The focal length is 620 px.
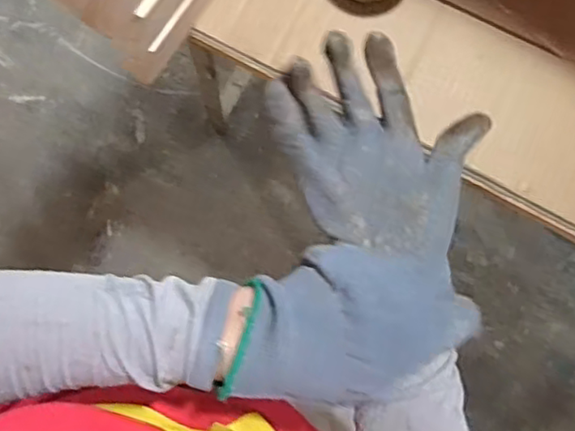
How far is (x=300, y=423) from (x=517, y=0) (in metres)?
0.445

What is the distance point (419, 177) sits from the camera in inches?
15.36

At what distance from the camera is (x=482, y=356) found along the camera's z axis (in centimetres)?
139.0

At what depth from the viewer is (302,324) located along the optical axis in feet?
1.057

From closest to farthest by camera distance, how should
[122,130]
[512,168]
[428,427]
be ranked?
[428,427] < [512,168] < [122,130]

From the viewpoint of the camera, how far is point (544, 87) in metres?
0.599

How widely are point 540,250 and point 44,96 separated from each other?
3.779 ft

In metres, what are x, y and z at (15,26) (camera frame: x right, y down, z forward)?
(-0.634, -0.439, 1.366)

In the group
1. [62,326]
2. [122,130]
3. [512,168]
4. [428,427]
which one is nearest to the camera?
[62,326]

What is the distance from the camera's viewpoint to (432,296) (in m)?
0.330

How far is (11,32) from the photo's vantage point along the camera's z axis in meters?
1.369

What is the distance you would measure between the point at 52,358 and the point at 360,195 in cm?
20.0

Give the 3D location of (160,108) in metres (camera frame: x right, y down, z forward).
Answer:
(-0.285, -0.240, 1.351)

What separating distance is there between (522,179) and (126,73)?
3.272 feet

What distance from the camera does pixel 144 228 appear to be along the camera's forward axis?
1.360 meters

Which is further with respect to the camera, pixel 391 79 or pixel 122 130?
pixel 122 130

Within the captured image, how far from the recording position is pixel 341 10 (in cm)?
57.1

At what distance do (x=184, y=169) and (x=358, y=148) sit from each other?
3.240ft

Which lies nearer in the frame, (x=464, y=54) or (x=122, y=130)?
(x=464, y=54)

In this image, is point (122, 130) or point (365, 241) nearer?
point (365, 241)

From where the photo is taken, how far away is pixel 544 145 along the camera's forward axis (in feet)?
1.941

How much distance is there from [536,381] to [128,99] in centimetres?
106.5

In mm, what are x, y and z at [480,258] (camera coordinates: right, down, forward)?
(421, 89, 1403)
